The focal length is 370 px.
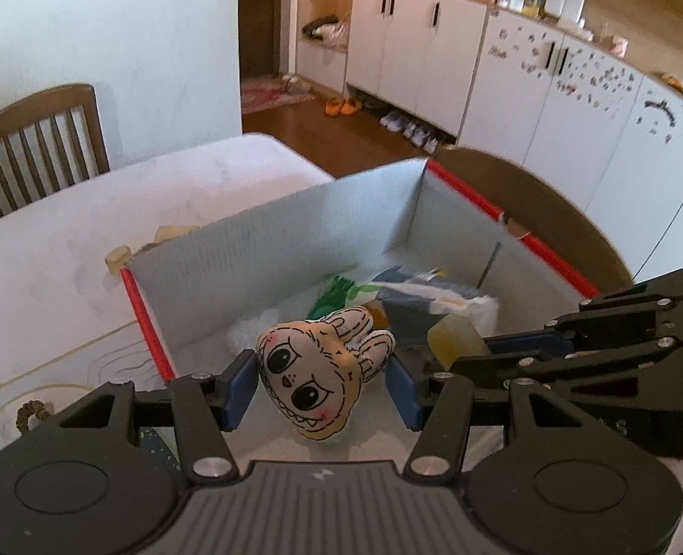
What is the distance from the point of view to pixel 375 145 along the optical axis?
7.191 ft

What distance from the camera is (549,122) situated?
145.1 centimetres

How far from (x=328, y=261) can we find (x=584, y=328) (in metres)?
0.238

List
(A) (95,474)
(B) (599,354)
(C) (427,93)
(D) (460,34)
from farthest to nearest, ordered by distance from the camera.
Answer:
1. (C) (427,93)
2. (D) (460,34)
3. (B) (599,354)
4. (A) (95,474)

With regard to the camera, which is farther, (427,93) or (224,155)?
(427,93)

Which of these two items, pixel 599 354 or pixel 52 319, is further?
pixel 52 319

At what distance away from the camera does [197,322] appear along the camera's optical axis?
0.284 metres

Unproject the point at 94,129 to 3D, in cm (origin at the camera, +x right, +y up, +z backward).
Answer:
(-72.0, 43.2, -84.4)

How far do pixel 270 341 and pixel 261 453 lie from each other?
0.484 ft

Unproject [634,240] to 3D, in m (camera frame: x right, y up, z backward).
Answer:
(1.396, 0.161, -1.341)

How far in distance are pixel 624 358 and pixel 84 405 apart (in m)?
0.169

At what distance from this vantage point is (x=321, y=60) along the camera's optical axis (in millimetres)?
2486

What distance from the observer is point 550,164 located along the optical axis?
155.0 centimetres

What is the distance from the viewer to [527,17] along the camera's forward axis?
1.255 m

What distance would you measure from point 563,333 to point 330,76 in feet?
9.246

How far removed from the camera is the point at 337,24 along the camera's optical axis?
2.332 m

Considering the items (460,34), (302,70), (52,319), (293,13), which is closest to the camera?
(52,319)

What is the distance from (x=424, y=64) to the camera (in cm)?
184.4

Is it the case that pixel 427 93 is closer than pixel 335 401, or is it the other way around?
pixel 335 401

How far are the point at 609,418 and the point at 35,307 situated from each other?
1.510 feet

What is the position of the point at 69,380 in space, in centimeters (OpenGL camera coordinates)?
(-24.1, -9.4, -25.5)

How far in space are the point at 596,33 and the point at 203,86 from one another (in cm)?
186.4

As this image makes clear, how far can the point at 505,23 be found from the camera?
1.353 metres
